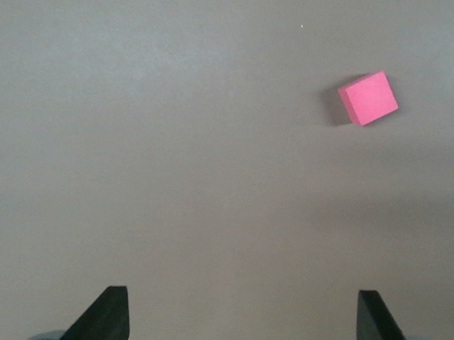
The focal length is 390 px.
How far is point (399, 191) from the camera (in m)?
0.647
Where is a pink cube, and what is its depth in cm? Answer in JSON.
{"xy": [368, 99], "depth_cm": 56.2}
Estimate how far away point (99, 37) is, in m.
0.605
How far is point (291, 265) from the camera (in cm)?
67.0
